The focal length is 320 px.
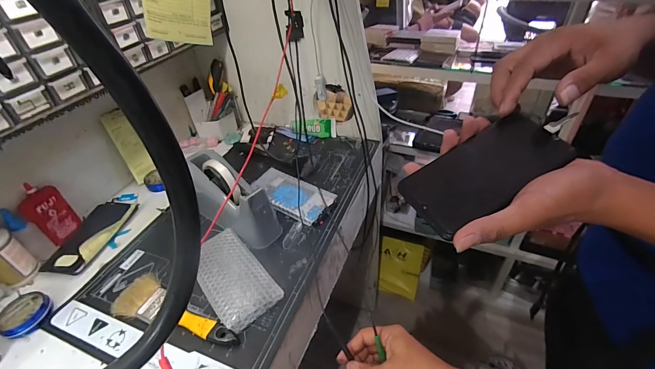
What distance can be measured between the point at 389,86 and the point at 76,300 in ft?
3.903

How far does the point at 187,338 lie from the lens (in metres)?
0.431

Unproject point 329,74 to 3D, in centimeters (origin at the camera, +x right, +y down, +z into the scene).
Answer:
(0.5, -24.2, 71.5)

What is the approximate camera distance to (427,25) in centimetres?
176.2

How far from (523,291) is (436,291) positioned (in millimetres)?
306

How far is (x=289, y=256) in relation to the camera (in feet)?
1.736

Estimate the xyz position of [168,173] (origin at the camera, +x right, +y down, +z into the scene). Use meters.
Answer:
(-0.099, -0.007, 0.202)

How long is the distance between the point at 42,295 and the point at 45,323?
0.139 feet

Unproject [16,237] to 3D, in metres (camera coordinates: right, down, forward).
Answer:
(-0.493, 0.084, 0.514)

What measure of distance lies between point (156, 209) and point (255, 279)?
0.301 m

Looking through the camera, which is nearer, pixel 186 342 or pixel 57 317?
pixel 186 342

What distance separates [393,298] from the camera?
4.234ft

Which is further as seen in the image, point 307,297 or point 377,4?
point 377,4

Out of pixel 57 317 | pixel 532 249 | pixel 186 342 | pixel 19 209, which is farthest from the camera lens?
pixel 532 249

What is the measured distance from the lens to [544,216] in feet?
0.830

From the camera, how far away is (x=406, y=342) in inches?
16.05

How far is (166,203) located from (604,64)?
69.4 cm

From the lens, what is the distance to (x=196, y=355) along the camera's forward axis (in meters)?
0.416

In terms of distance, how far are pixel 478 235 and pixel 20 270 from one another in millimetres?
663

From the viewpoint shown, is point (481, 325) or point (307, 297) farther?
point (481, 325)

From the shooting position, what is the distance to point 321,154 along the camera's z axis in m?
0.743

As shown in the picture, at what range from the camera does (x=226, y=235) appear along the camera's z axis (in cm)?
55.1

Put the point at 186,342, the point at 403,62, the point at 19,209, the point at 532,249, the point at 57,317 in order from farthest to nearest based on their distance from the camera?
the point at 532,249 > the point at 403,62 > the point at 19,209 > the point at 57,317 > the point at 186,342
